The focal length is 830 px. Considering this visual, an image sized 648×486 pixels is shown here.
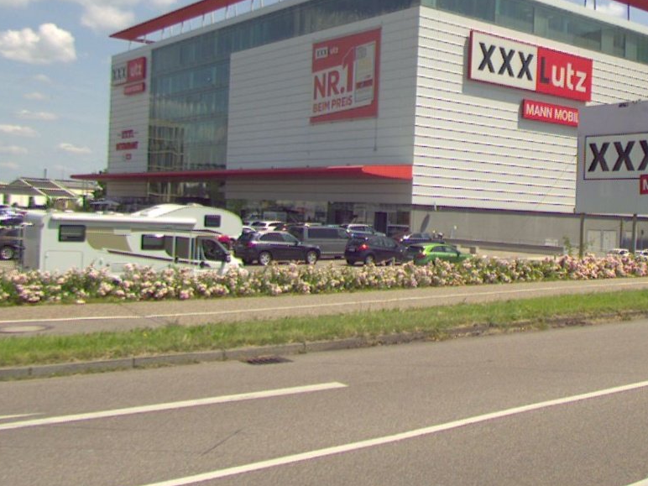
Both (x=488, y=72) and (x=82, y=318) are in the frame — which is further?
(x=488, y=72)

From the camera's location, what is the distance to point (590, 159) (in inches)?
1281

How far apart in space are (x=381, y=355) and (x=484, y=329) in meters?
2.49

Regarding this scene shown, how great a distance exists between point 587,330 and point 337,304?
163 inches

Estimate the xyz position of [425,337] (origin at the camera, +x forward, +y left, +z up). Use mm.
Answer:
(10875, -1349, -1182)

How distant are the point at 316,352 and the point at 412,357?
1202mm

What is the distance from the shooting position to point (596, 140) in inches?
1273

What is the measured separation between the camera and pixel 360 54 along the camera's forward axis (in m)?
79.5

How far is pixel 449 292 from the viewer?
15891 millimetres

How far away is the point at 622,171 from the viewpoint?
102 feet

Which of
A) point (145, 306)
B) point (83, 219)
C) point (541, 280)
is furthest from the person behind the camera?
point (83, 219)

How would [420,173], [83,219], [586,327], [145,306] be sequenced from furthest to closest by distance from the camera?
[420,173]
[83,219]
[145,306]
[586,327]

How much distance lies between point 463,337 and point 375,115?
2678 inches

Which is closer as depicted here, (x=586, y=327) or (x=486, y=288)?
(x=586, y=327)

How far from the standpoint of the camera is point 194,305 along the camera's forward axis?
13607 millimetres

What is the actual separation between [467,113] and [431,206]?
928 centimetres

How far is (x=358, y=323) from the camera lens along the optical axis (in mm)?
10760

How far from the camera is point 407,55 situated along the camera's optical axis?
7400 centimetres

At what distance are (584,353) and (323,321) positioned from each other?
335 centimetres

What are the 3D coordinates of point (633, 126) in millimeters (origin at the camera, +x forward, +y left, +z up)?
(30839, -11910, 4316)

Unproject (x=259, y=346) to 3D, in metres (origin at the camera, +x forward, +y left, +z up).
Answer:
(9.81, 0.71, -1.15)

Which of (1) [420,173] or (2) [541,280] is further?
(1) [420,173]

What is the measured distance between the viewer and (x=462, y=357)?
918 cm
